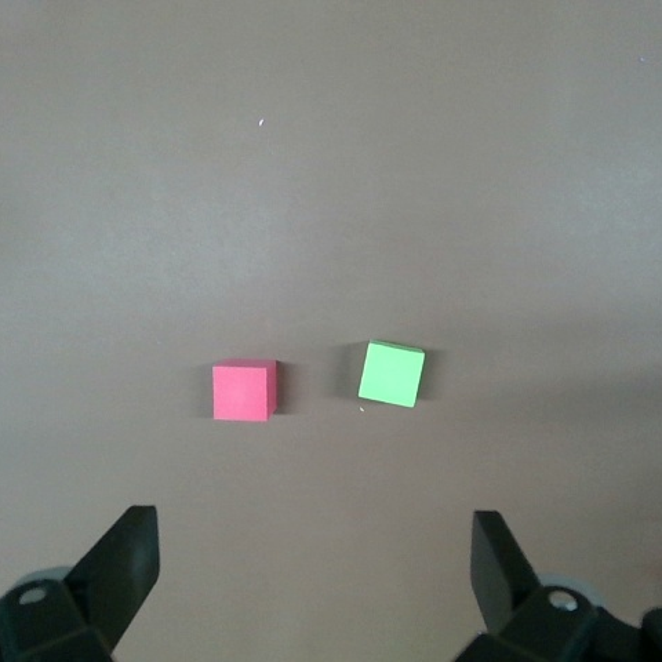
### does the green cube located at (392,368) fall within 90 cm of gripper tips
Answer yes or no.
Yes

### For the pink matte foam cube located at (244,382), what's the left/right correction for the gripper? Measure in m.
0.103 m to the left to line up with the pink matte foam cube located at (244,382).

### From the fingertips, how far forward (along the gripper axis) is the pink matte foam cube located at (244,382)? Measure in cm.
About 41.2 cm.

